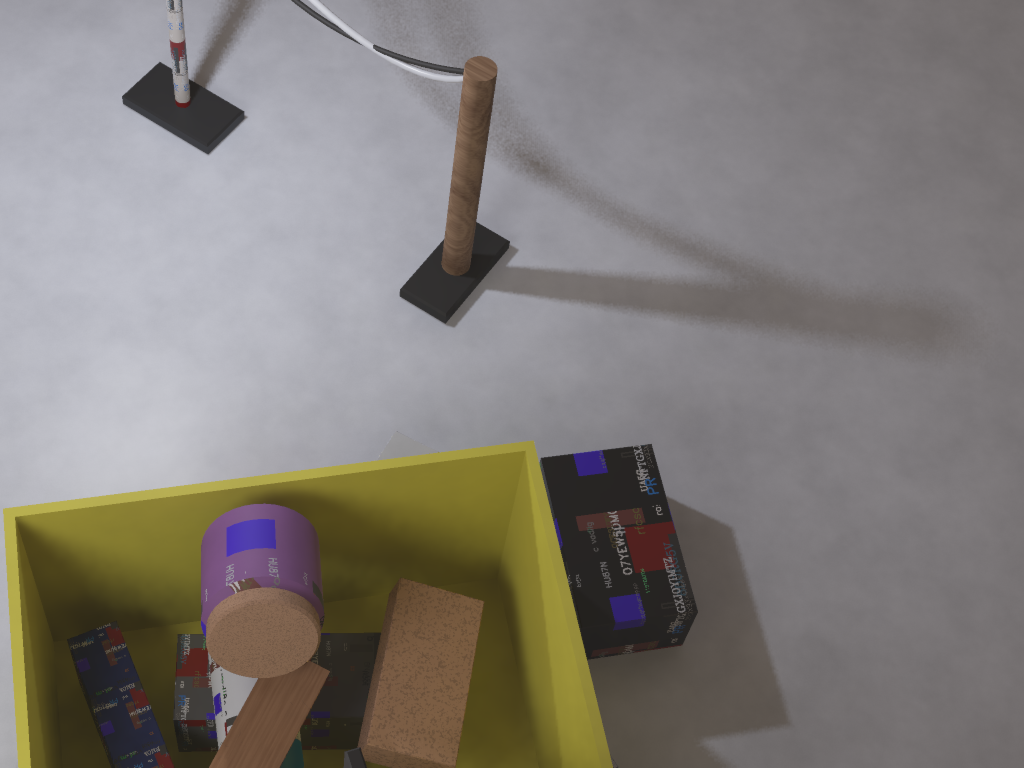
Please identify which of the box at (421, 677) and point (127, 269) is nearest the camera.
box at (421, 677)
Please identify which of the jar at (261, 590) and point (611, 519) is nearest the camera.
jar at (261, 590)
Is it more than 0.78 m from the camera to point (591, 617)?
Yes.
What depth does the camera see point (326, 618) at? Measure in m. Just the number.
1.40
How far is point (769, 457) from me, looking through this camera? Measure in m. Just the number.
1.53
